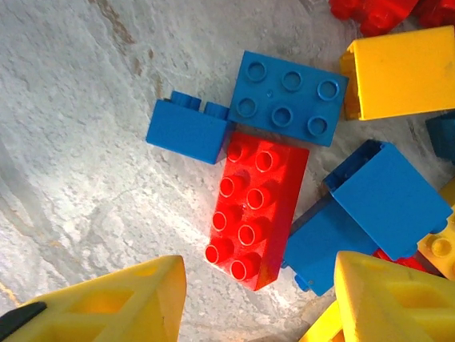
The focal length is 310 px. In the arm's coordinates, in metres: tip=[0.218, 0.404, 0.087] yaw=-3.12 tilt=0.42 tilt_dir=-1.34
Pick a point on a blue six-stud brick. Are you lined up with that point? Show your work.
Blue six-stud brick: pixel (288, 98)
Spot straight below the gripper: (268, 231)
Offset right in the picture ≈ 0.009 m
Offset up in the picture ≈ 0.056 m
Picture right, in the arm's axes = (cos(yaw), sin(yaw)) = (cos(-3.12), sin(-3.12)) = (-1.000, -0.022)
Picture up, in the arm's axes = (-sin(yaw), cos(yaw)) = (0.022, -1.000)
Move = offset right × picture right + offset up × picture up = 0.009 × (-1.000, -0.022) + 0.056 × (0.022, -1.000) = (-0.008, -0.056) m
Goal = tip + move = (0.218, 0.404) + (-0.008, -0.056) = (0.210, 0.348) m
Length of the move = √((-0.008)² + (-0.056)²) = 0.057 m
Lined up (within 0.02 m)? 0.057 ≥ 0.02, so no
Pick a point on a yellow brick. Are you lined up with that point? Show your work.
Yellow brick: pixel (404, 70)
Spot straight below the gripper: (268, 231)
Offset right in the picture ≈ 0.054 m
Offset up in the picture ≈ 0.064 m
Picture right, in the arm's axes = (cos(yaw), sin(yaw)) = (cos(-3.12), sin(-3.12)) = (-1.000, -0.022)
Picture up, in the arm's axes = (-sin(yaw), cos(yaw)) = (0.022, -1.000)
Move = offset right × picture right + offset up × picture up = 0.054 × (-1.000, -0.022) + 0.064 × (0.022, -1.000) = (-0.053, -0.065) m
Goal = tip + move = (0.218, 0.404) + (-0.053, -0.065) = (0.165, 0.339) m
Length of the move = √((-0.053)² + (-0.065)²) = 0.084 m
Lined up (within 0.02 m)? 0.084 ≥ 0.02, so no
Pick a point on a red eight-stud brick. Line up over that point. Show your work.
Red eight-stud brick: pixel (256, 210)
Spot straight below the gripper: (268, 231)
Offset right in the picture ≈ -0.006 m
Offset up in the picture ≈ 0.008 m
Picture right, in the arm's axes = (cos(yaw), sin(yaw)) = (cos(-3.12), sin(-3.12)) = (-1.000, -0.022)
Picture up, in the arm's axes = (-sin(yaw), cos(yaw)) = (0.022, -1.000)
Move = offset right × picture right + offset up × picture up = -0.006 × (-1.000, -0.022) + 0.008 × (0.022, -1.000) = (0.006, -0.008) m
Goal = tip + move = (0.218, 0.404) + (0.006, -0.008) = (0.224, 0.396) m
Length of the move = √(0.006² + (-0.008)²) = 0.010 m
Already lined up (within 0.02 m)? 0.010 < 0.02, so yes
